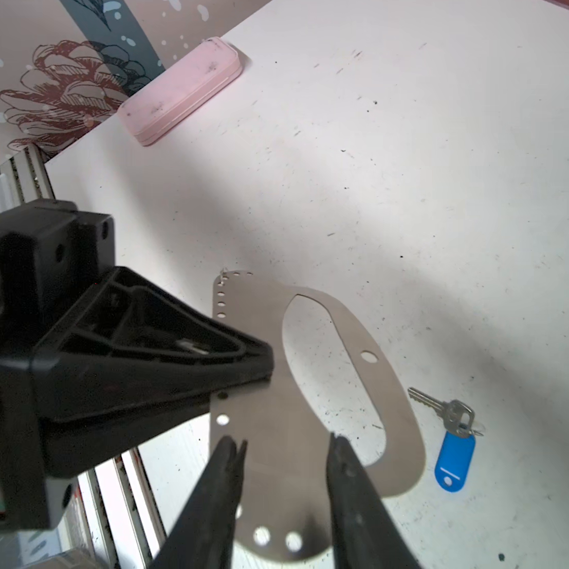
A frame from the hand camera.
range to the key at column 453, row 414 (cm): 29.3
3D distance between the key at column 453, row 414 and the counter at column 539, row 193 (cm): 22.9
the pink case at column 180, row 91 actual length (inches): 8.1
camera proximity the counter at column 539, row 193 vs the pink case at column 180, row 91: counter
